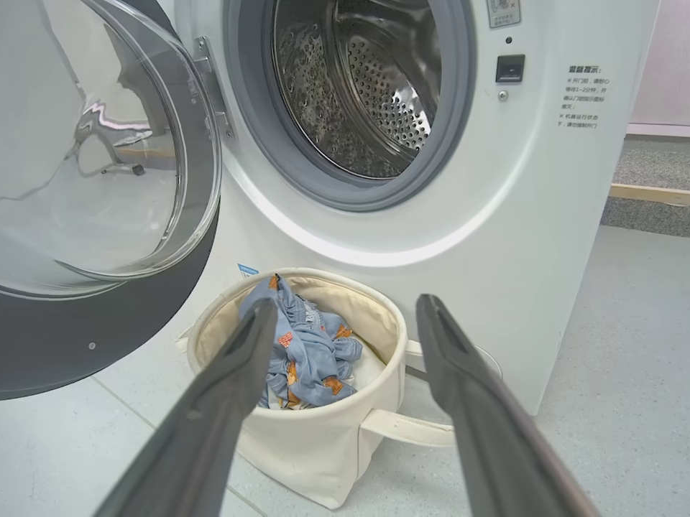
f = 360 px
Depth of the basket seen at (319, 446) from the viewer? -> 15.2 inches
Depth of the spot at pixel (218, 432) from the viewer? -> 2.7 inches
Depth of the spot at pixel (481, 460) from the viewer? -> 2.5 inches
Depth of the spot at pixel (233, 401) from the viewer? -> 2.9 inches
